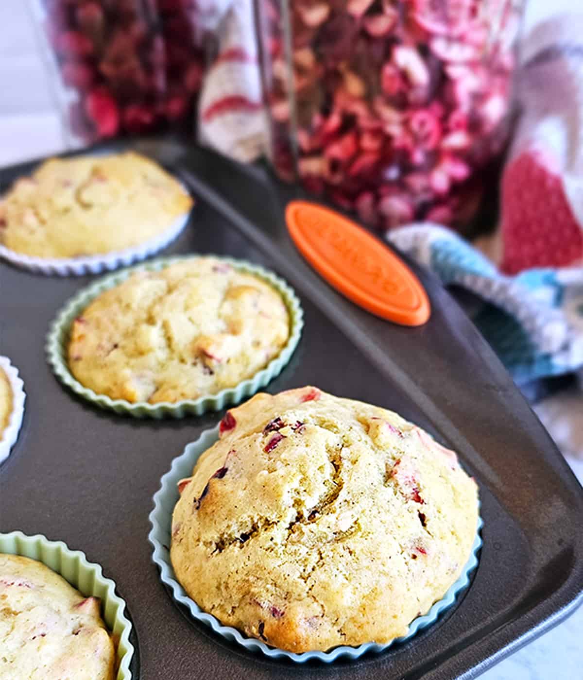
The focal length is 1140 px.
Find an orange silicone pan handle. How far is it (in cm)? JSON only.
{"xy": [358, 264], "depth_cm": 32.4}
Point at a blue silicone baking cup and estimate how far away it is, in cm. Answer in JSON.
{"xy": [234, 634], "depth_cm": 24.1}
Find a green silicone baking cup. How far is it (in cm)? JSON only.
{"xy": [185, 404], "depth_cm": 28.6}
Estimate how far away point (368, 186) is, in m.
0.361
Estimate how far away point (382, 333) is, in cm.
30.8
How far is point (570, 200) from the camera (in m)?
0.350
